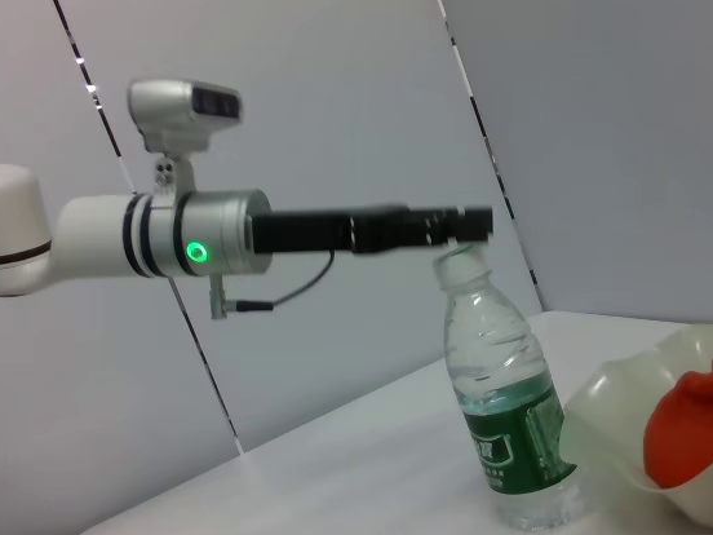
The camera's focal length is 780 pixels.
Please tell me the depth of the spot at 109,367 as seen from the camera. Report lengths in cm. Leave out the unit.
84.4
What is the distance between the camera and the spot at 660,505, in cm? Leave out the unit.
44.5
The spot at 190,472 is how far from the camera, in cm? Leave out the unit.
86.2
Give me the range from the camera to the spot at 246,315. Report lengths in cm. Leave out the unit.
87.8
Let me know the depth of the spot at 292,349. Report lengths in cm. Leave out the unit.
89.2
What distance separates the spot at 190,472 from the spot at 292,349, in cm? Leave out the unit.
17.2
